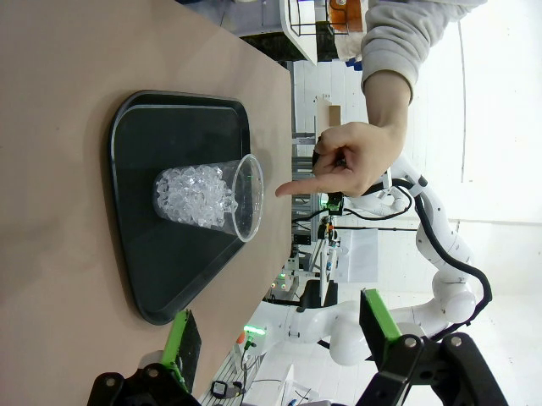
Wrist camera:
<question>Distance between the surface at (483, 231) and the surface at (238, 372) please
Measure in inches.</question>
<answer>135.7 in</answer>
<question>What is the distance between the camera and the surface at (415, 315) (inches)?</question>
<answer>29.5 in</answer>
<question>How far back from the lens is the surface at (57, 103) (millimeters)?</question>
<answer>186 mm</answer>
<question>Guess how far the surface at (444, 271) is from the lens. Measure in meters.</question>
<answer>0.689 m</answer>
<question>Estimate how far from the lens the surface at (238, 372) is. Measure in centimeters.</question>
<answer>82.8 cm</answer>
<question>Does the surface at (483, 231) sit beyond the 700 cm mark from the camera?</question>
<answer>no</answer>
